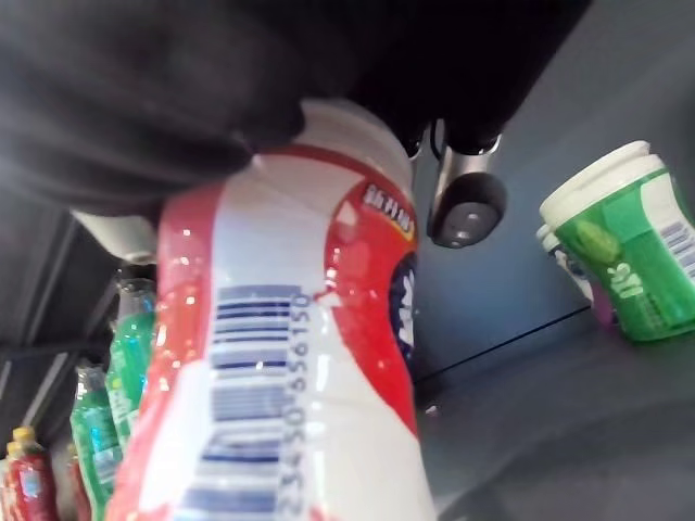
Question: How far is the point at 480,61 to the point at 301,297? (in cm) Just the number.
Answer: 5.9

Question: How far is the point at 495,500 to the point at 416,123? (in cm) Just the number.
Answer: 11.2

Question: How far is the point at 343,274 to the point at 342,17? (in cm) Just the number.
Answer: 4.0

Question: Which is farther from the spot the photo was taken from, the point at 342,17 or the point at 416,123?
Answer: point at 416,123

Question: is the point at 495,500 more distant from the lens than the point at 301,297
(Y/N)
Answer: Y

